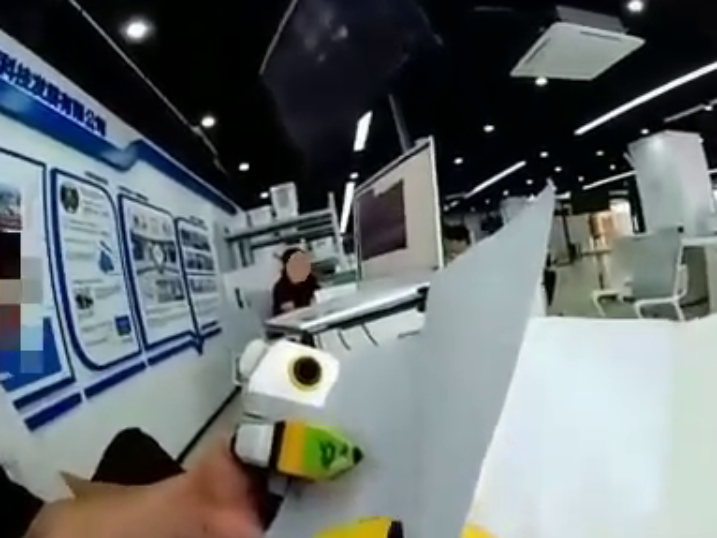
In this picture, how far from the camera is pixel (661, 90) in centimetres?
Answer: 322.1 centimetres
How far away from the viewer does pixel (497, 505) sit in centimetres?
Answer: 22.8 centimetres
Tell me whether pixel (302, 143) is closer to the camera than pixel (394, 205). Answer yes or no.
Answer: no
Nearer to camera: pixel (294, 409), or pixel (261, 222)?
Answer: pixel (294, 409)
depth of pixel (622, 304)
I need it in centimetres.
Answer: 210.6 centimetres
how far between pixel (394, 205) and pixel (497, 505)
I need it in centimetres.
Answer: 60.6 centimetres
